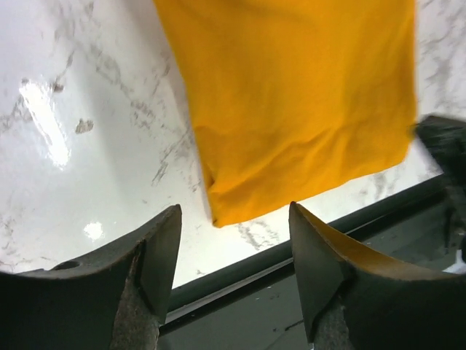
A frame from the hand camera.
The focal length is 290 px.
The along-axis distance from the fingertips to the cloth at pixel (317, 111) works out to 8.7 centimeters.
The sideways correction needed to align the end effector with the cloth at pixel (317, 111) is 6.0 centimeters right.
